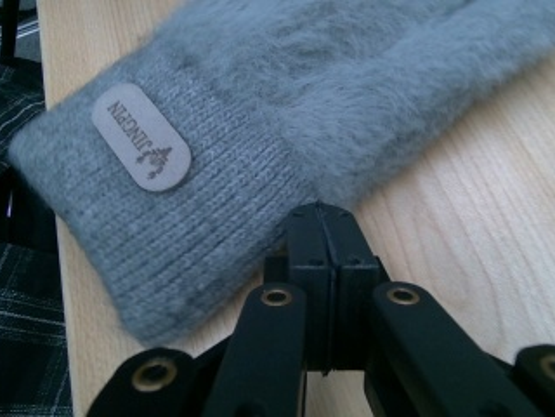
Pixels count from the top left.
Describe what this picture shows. A fuzzy grey knitted item with a ribbed cuff and a small label lies on a light wooden table, with a black gripper in front of it and dark plaid fabric at the left.
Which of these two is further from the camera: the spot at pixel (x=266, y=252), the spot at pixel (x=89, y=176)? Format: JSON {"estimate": "spot at pixel (x=89, y=176)"}
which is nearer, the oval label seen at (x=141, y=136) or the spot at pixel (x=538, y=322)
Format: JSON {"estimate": "spot at pixel (x=538, y=322)"}
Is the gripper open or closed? It looks closed.
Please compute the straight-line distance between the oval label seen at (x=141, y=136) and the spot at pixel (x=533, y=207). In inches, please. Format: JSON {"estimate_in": 5.0}
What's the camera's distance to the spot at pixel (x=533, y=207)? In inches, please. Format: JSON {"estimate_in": 4.4}
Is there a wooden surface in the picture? Yes, there is a light wooden surface.
